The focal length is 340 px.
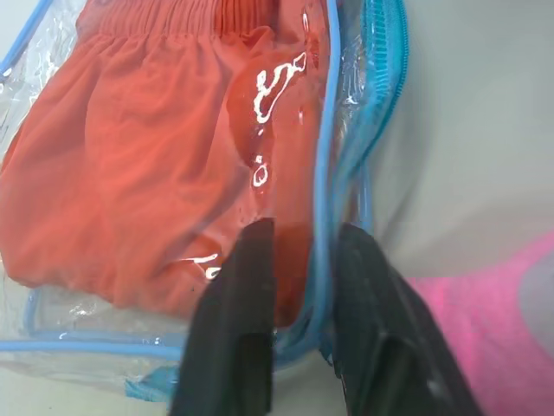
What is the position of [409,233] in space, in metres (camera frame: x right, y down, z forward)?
(0.041, 0.008, 0.106)

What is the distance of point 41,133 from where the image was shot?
0.149 m

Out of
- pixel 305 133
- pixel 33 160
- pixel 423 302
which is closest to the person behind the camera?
pixel 423 302

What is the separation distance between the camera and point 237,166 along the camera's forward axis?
0.109 m

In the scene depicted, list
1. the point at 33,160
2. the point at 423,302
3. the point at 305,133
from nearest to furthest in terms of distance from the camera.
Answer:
the point at 423,302 < the point at 305,133 < the point at 33,160

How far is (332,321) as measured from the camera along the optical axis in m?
0.081

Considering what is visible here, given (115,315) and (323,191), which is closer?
(323,191)

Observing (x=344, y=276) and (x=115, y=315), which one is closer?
(x=344, y=276)

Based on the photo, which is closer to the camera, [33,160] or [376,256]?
[376,256]

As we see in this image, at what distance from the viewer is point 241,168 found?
0.354 feet

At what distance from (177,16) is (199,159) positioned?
0.074m

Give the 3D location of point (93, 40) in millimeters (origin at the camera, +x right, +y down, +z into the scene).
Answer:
(-86, -79, 157)

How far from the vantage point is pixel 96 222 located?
13.1 cm

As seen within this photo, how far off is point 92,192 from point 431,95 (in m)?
0.132

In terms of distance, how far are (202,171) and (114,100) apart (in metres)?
0.061

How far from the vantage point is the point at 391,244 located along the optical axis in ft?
0.348

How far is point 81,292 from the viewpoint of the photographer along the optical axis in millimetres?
132

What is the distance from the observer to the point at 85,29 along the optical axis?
165 millimetres

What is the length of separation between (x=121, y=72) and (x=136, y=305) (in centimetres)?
9.9

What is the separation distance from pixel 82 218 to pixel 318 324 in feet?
0.341

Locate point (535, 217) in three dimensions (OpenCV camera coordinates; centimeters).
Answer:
(7.1, 0.2, 9.3)

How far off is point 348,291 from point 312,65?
0.071m

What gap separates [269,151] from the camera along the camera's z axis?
0.103 metres
